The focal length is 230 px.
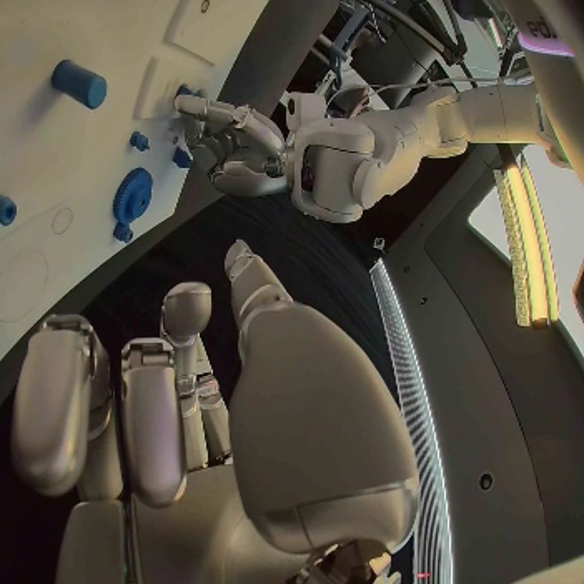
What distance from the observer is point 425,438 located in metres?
1.281

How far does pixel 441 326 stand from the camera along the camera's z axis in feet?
5.430

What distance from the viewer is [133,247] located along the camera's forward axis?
31.1 cm

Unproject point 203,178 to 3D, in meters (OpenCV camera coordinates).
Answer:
(-0.187, -0.209, 0.458)

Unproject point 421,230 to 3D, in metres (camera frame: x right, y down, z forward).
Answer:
(1.558, -0.615, 2.489)

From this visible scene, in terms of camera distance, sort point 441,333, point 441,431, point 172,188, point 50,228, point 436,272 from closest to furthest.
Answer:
1. point 50,228
2. point 172,188
3. point 441,431
4. point 441,333
5. point 436,272

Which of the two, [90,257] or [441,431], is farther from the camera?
[441,431]

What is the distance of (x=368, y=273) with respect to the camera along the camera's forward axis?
112.29 inches

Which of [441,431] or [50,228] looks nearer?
[50,228]

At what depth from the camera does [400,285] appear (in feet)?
7.681

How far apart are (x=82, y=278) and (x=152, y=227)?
154 millimetres

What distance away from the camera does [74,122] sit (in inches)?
3.61

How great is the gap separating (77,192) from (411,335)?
2.180 m

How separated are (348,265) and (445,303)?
1028 mm

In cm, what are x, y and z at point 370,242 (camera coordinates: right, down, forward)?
(98.8, -51.2, 278.0)

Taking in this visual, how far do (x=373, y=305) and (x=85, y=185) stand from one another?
7.906 feet

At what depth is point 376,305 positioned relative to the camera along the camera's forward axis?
7.922 ft

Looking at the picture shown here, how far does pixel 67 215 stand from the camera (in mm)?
132

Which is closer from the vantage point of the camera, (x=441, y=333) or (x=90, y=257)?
(x=90, y=257)

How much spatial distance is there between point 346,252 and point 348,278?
575 millimetres

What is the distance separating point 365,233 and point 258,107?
2494 millimetres

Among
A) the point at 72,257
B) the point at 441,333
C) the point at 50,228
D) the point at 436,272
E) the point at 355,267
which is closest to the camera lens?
the point at 50,228

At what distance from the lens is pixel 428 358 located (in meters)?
1.613
